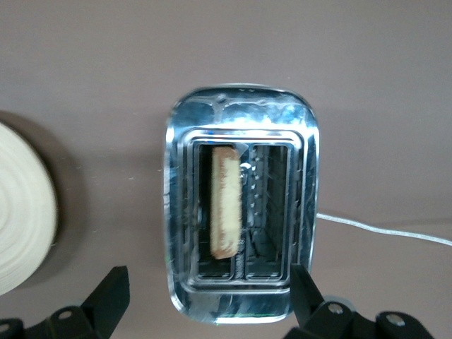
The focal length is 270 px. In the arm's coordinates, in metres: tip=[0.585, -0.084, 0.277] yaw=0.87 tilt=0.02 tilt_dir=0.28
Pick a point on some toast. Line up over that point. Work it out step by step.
Toast: pixel (226, 211)
Spot straight below the gripper: (213, 227)
Error right in the picture ≈ 0.012 m
Error up in the picture ≈ 0.017 m
Picture right, in the arm's axes = (cos(yaw), sin(yaw)) = (cos(0.87), sin(0.87)) = (0.645, 0.764)
Picture up, in the arm's axes = (-sin(yaw), cos(yaw)) = (-0.764, 0.645)
Move = error right * picture right + error up * picture up = 0.012 * (0.645, 0.764) + 0.017 * (-0.764, 0.645) = (-0.005, 0.020) m
Target = tip + move = (0.585, -0.084) + (-0.005, 0.020) = (0.580, -0.064) m
Distance to move = sqrt((-0.005)^2 + 0.020^2) = 0.021 m
Lined up before moving (within 0.02 m)? 0.021 >= 0.02, so no
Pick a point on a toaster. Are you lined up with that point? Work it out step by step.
Toaster: pixel (240, 304)
Spot straight below the gripper: (213, 227)
Error right in the picture ≈ 0.027 m
Error up in the picture ≈ -0.097 m
Picture right, in the arm's axes = (cos(yaw), sin(yaw)) = (cos(0.87), sin(0.87)) = (0.645, 0.764)
Picture up, in the arm's axes = (-sin(yaw), cos(yaw)) = (-0.764, 0.645)
Move = error right * picture right + error up * picture up = 0.027 * (0.645, 0.764) + (-0.097) * (-0.764, 0.645) = (0.092, -0.042) m
Target = tip + move = (0.585, -0.084) + (0.092, -0.042) = (0.677, -0.126) m
Distance to move = sqrt(0.092^2 + (-0.042)^2) = 0.101 m
Lined up (within 0.02 m)? 0.101 >= 0.02, so no
